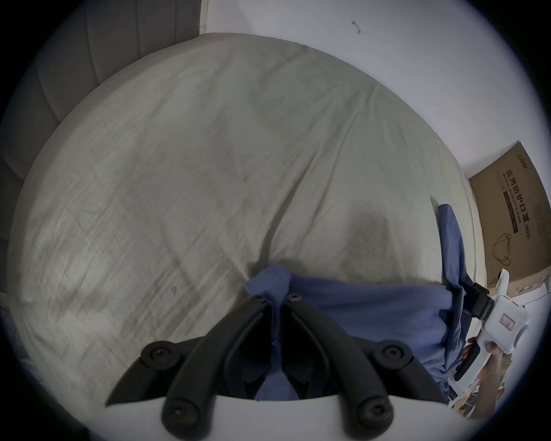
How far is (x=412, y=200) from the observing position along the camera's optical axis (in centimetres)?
15.7

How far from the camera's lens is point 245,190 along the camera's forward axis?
11.0 centimetres

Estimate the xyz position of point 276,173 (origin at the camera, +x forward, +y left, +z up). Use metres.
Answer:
(0.120, -0.001, 0.036)

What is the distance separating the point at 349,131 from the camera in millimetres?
166

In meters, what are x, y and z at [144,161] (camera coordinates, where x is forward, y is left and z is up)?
(0.101, 0.108, 0.049)

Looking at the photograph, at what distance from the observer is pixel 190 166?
108mm

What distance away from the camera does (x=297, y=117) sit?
15.1 cm

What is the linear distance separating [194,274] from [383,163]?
0.220 m

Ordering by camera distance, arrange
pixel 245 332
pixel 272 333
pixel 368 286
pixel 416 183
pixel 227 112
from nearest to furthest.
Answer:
pixel 245 332 → pixel 272 333 → pixel 368 286 → pixel 227 112 → pixel 416 183

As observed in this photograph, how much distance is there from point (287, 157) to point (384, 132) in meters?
0.197

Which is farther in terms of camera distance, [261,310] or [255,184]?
[255,184]

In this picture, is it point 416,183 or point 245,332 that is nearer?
point 245,332

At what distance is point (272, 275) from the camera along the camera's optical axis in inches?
3.86

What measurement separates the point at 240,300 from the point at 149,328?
6.7cm

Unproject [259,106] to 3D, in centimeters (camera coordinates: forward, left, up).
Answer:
(14.6, 1.7, 12.1)

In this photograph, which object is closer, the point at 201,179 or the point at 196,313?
the point at 196,313

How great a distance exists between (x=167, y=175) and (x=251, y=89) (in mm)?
147

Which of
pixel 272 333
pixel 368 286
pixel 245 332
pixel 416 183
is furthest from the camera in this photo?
pixel 416 183

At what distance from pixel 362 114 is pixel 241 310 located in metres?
0.289

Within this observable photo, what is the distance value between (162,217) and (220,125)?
0.094m

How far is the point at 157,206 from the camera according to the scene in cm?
9.3

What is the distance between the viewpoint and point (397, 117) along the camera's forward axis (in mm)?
251

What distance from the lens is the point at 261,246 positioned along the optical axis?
101 mm
